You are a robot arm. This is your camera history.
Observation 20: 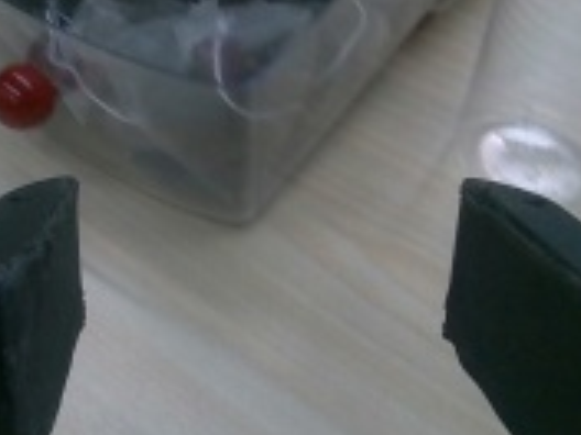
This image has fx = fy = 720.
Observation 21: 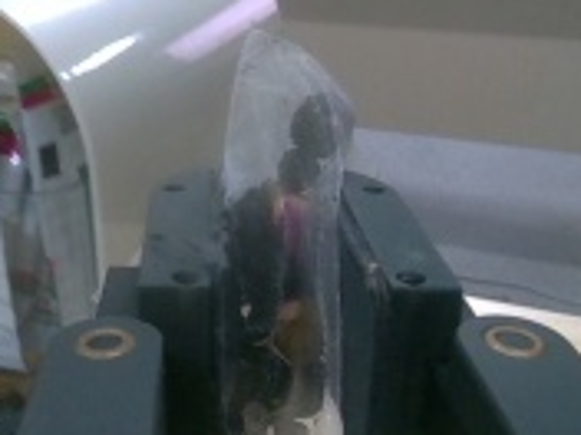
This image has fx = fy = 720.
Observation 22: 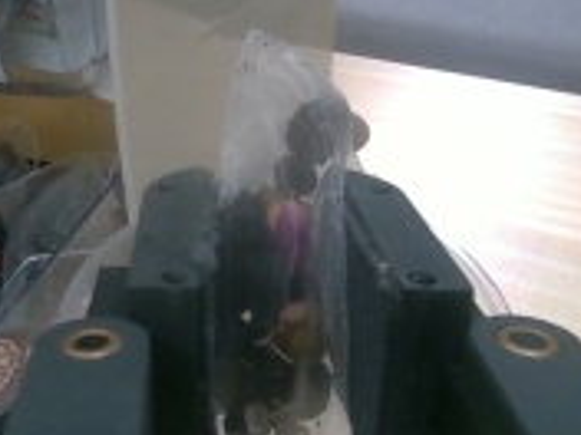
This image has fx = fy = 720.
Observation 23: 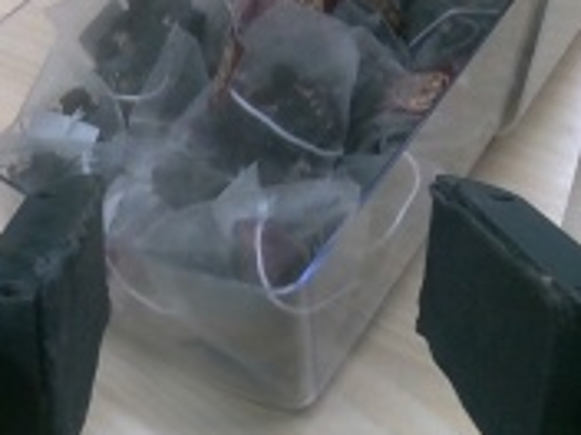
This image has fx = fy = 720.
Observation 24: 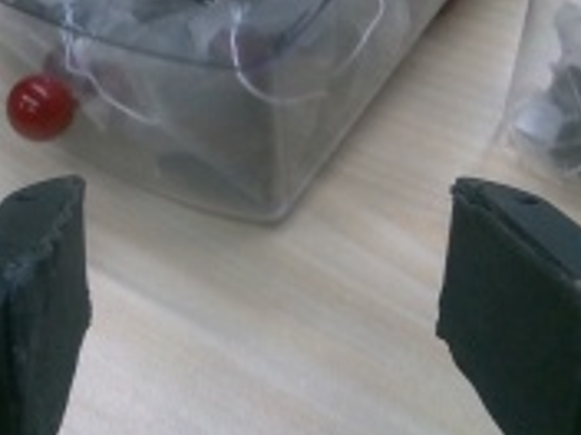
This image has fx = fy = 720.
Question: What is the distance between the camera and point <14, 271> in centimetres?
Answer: 7.3

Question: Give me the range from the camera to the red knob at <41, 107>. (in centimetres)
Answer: 17.4

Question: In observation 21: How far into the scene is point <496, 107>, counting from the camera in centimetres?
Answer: 146.8

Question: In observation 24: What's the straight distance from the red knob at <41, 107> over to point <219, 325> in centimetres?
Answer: 7.0

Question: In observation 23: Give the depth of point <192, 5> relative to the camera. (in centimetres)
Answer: 21.5

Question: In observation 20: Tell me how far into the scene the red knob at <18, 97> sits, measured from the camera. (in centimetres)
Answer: 17.2

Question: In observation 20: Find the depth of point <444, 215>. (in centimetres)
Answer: 21.5

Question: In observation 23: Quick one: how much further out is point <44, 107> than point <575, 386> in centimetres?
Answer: 12.5

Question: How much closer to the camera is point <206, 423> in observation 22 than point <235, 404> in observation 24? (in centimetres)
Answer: 8.1

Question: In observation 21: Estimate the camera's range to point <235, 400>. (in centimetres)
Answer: 8.7

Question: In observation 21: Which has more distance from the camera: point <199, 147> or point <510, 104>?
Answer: point <510, 104>

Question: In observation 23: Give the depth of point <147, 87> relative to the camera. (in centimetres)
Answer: 21.0

